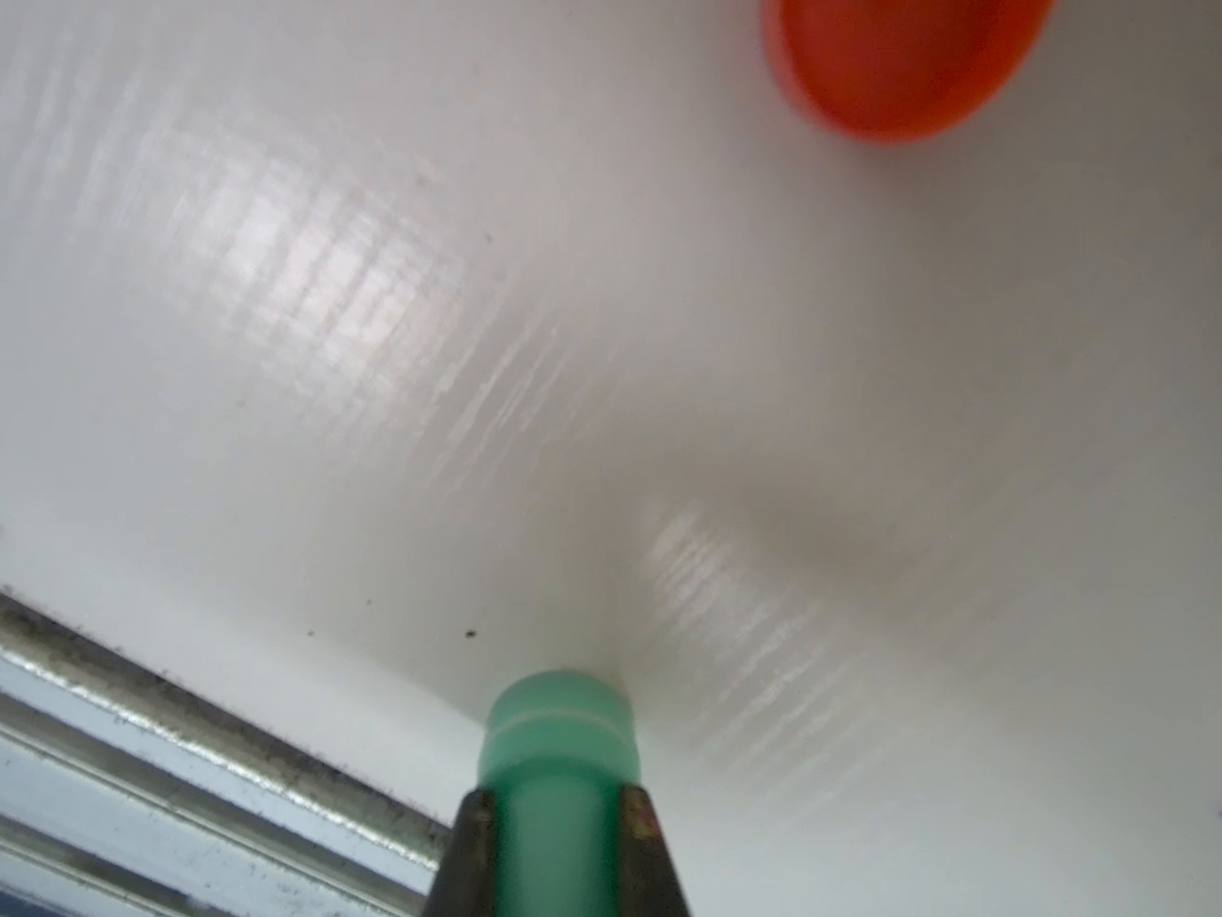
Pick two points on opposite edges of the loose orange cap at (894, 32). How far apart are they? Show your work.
Actual size: about 2.8 cm
Endpoints: (763, 32), (1040, 32)
Size in the image = 1040 - 763 = 277 px
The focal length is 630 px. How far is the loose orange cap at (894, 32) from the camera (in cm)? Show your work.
Distance from the camera = focal length * actual size / size in the image = 630 * 2.8 / 277 = 6.4 cm
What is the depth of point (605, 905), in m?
0.07
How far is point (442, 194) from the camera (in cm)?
7.1
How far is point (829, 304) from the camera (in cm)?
7.8
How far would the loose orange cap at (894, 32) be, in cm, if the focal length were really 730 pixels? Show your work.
Distance from the camera = focal length * actual size / size in the image = 730 * 2.8 / 277 = 7.4 cm
